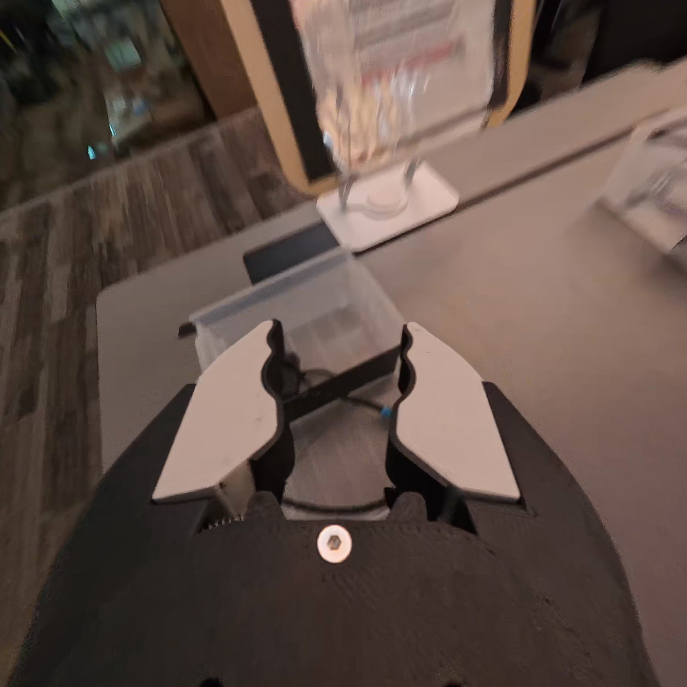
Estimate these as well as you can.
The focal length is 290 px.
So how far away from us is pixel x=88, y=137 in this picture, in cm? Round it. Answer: 249 cm.
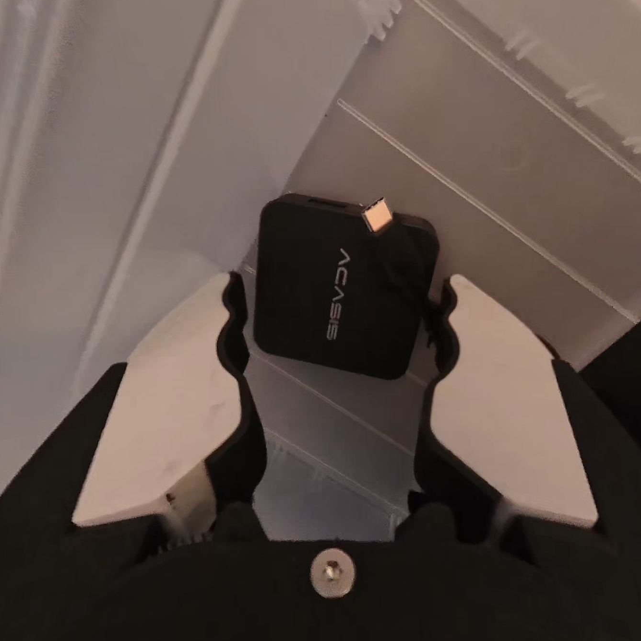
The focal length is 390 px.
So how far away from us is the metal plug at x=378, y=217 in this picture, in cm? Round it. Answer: 12 cm.
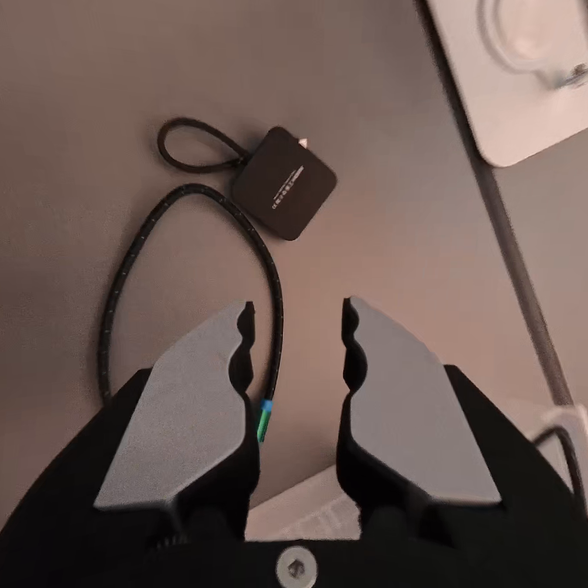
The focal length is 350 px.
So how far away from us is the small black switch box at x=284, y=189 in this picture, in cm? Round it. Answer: 27 cm.
